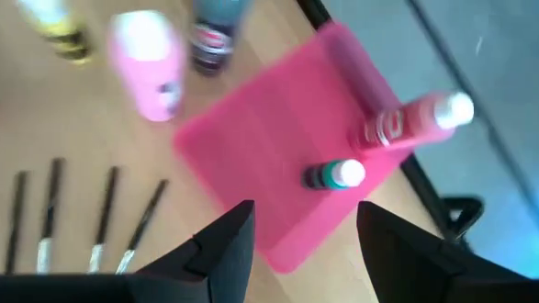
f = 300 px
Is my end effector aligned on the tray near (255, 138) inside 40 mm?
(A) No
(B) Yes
(A)
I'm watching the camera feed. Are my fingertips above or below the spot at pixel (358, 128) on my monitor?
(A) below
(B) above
(A)
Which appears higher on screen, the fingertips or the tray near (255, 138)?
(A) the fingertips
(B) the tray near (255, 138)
(B)
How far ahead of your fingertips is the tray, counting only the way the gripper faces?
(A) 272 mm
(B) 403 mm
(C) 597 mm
(A)
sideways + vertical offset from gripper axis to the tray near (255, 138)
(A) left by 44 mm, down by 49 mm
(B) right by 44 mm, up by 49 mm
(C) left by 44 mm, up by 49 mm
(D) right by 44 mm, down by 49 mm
(A)
